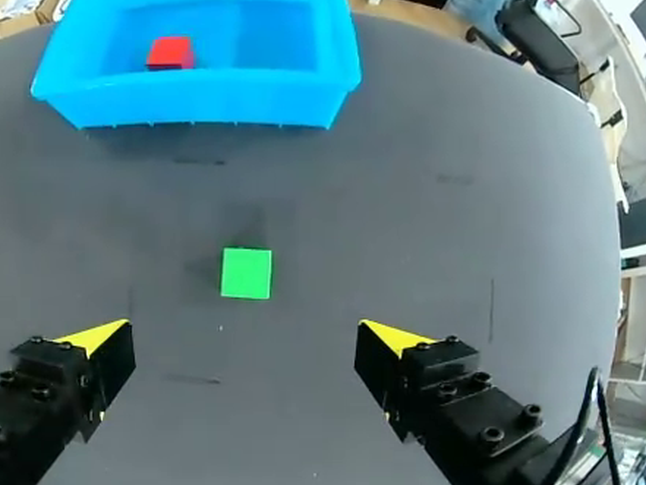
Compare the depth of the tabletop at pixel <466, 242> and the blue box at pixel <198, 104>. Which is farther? the tabletop
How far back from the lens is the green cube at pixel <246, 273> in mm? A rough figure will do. 179 mm
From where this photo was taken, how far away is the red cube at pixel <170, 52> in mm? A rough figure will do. 179 mm
